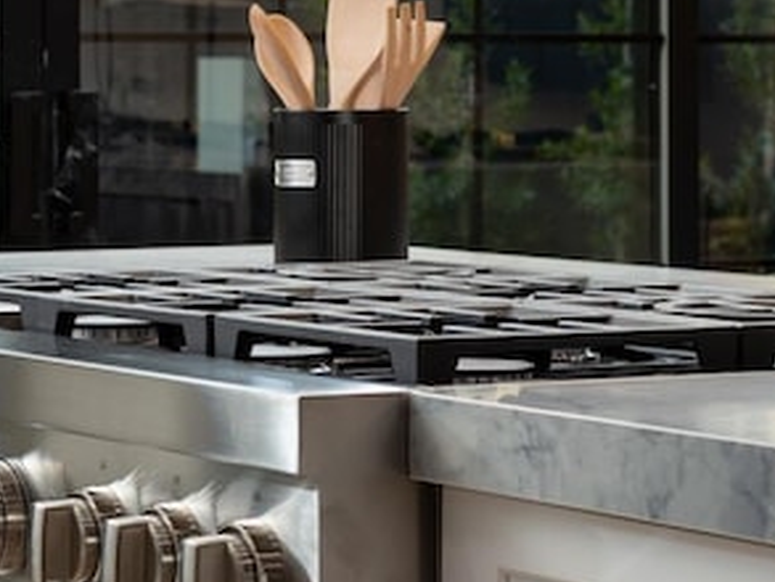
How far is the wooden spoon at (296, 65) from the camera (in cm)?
275.4
